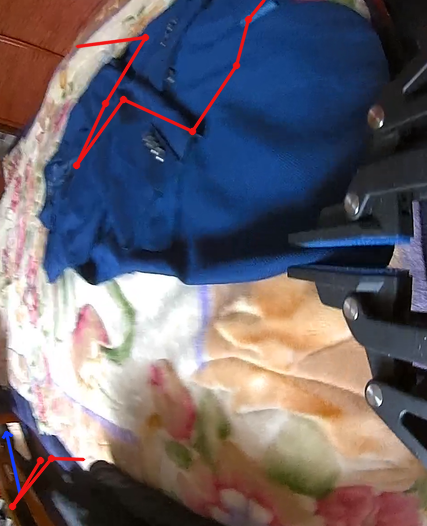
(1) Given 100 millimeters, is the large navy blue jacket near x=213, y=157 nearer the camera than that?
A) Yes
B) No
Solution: B
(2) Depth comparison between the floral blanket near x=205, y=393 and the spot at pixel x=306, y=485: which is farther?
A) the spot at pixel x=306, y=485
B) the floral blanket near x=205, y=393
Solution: B
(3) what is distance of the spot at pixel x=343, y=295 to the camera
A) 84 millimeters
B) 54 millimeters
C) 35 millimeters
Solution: A
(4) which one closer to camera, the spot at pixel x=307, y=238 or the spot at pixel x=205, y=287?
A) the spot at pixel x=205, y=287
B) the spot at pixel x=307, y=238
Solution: B
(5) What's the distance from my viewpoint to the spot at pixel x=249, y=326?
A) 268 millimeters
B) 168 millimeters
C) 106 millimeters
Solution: B
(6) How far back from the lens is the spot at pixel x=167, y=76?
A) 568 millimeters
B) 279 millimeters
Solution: B
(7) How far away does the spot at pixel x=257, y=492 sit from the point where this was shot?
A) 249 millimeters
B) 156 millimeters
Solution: B
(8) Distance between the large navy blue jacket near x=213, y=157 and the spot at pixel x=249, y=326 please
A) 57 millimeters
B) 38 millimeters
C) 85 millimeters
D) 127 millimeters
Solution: D
